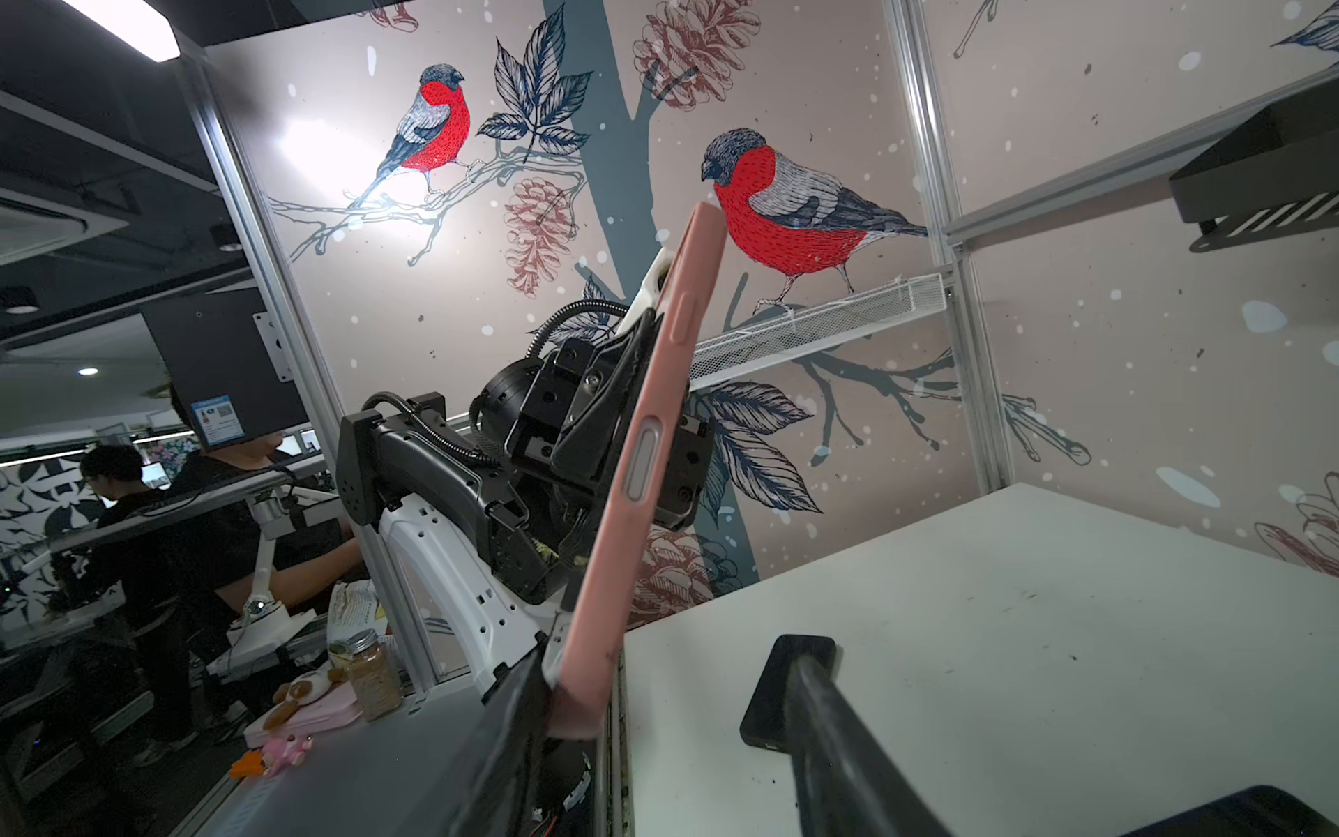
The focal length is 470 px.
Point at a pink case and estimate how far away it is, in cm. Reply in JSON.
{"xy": [597, 629], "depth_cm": 9.7}
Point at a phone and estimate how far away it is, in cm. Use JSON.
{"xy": [764, 716], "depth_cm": 48.9}
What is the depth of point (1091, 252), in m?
0.60
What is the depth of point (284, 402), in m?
0.80
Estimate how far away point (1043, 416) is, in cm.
73.3
